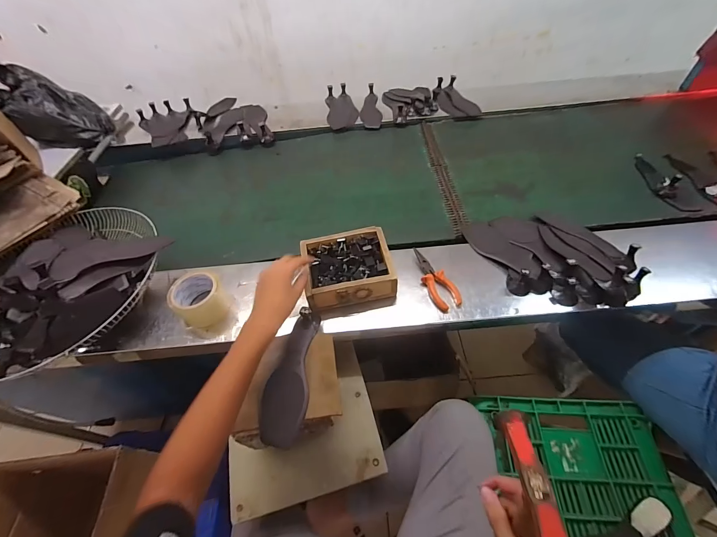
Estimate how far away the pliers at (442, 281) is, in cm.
66.0
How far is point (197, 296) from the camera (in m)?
0.598
